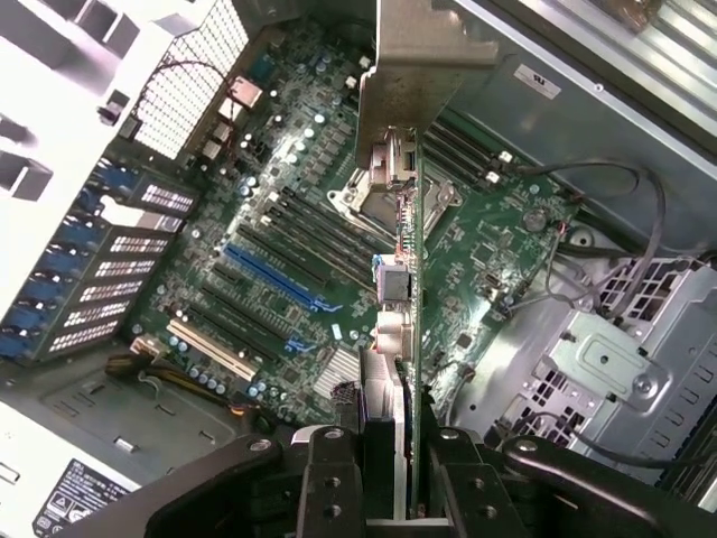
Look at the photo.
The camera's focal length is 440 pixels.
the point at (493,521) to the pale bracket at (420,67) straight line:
8 cm
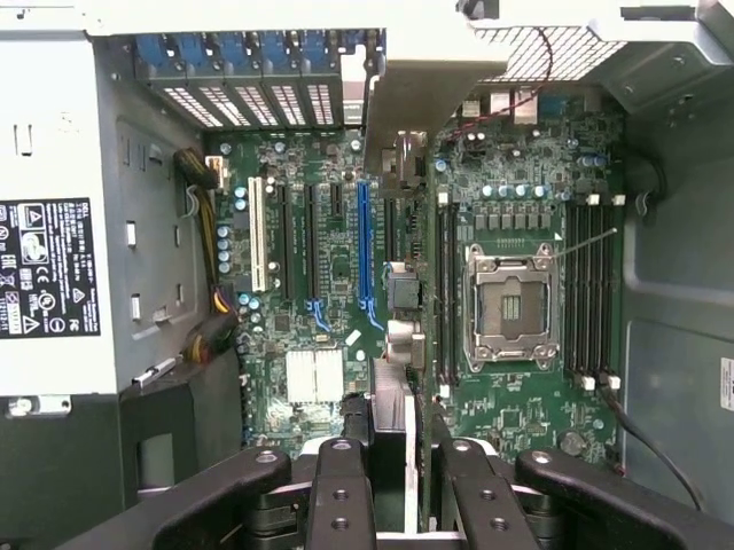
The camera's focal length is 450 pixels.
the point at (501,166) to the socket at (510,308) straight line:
11 cm
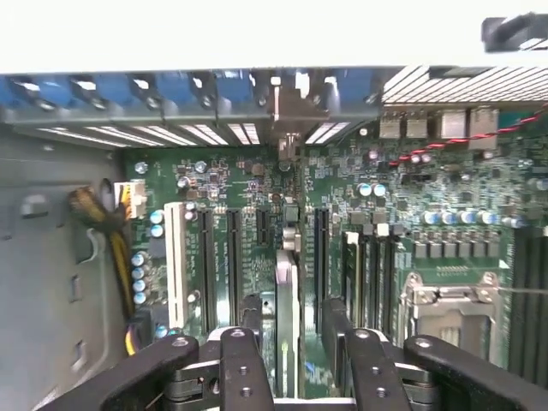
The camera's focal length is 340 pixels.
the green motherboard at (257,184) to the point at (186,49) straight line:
15 cm
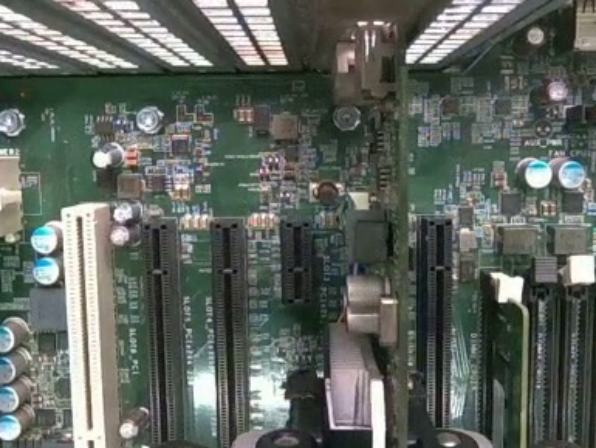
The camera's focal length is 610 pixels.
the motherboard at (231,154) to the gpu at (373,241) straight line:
7 cm
